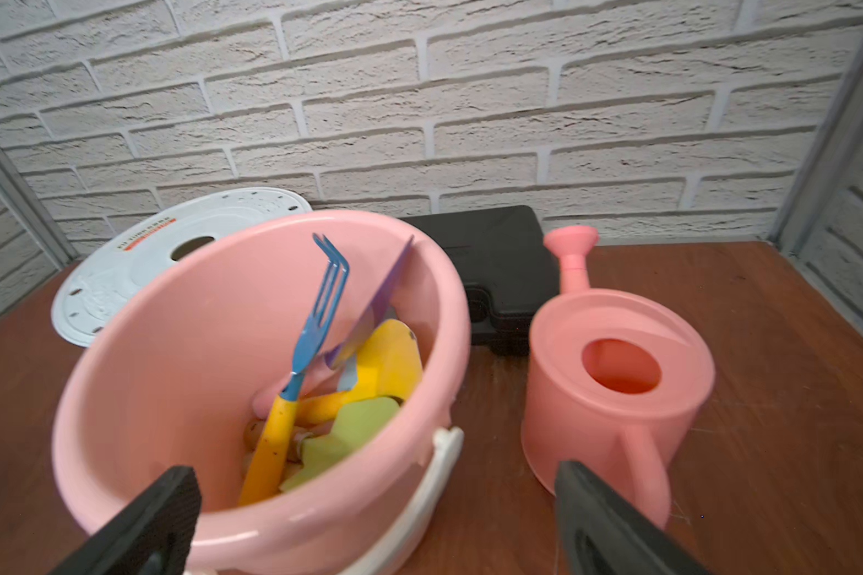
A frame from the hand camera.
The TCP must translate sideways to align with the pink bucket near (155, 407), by 0.141 meters to the left.
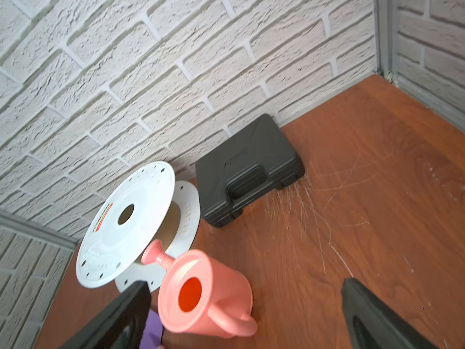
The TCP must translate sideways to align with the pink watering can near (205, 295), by 0.055 meters to the left.
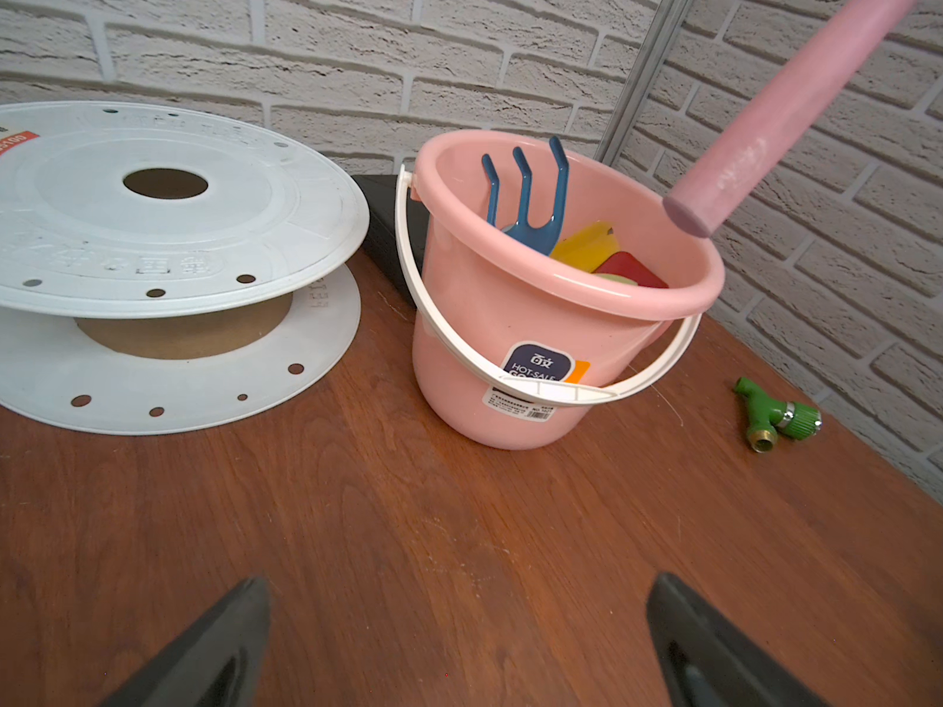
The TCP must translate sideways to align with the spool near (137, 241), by 0.203 meters to the left.
